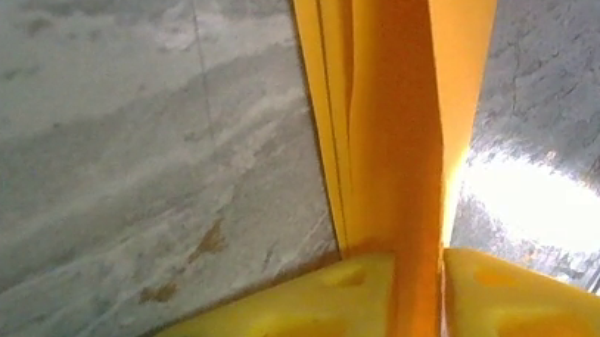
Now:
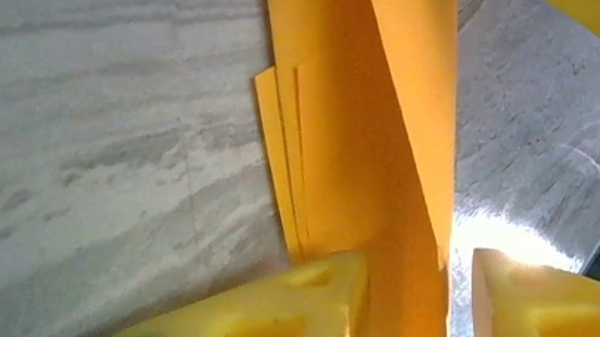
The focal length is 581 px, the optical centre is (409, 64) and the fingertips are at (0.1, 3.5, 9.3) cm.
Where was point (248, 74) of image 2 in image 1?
out of view
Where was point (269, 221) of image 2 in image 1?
[301, 120]
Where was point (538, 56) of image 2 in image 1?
out of view
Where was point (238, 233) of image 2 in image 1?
[264, 130]
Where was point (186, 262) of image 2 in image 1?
[200, 160]
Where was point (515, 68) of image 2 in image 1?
out of view
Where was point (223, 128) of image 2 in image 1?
out of view
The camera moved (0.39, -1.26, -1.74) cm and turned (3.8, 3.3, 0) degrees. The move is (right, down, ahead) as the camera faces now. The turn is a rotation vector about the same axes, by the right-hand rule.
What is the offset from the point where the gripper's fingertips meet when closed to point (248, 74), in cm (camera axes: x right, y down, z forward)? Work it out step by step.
Match in image 1: out of view, so can't triangulate
Estimated depth ≈ 7.9 cm
Right of the camera = (x − centre x) × depth / focal length = (248 − 409) × 7.9 / 581 = -2.2 cm
Down from the camera = (y − centre y) × depth / focal length = (74 − 64) × 7.9 / 581 = 0.1 cm
Offset = (right, down, depth) − fingertips = (-2.2, 0.1, 7.9) − (0.1, 3.5, 9.3) = (-2.3, -3.4, -1.4) cm
If I closed now, would that point be between the fingertips? no
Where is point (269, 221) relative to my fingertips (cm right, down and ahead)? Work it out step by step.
Match in image 1: (301, 120)
Lens distortion: small
Corrected for the turn = (301, 120) rotated by (-3.8, -3.3, 0) degrees = (265, 160)
Disparity in y = 160 − 221 = -61 px
Pixels from centre = 160 − 64 = 96 px
Depth = (focal length × move down − pixels from centre × move ahead) / disparity = (581 × (-1.26) − 96 × (-1.74)) / (-61) = (-732.06 − (-167.04)) / (-61) = -565.02 / (-61) = 9.3 cm
Right of the camera = (x − centre x) × depth / focal length = (269 − 409) × 9.3 / 581 = -2.2 cm
Down from the camera = (y − centre y) × depth / focal length = (221 − 64) × 9.3 / 581 = 2.5 cm
Offset = (right, down, depth) − fingertips = (-2.2, 2.5, 9.3) − (0.1, 3.5, 9.3) = (-2.3, -1.0, 0.0) cm
If I closed now, would that point be between the fingertips? maybe
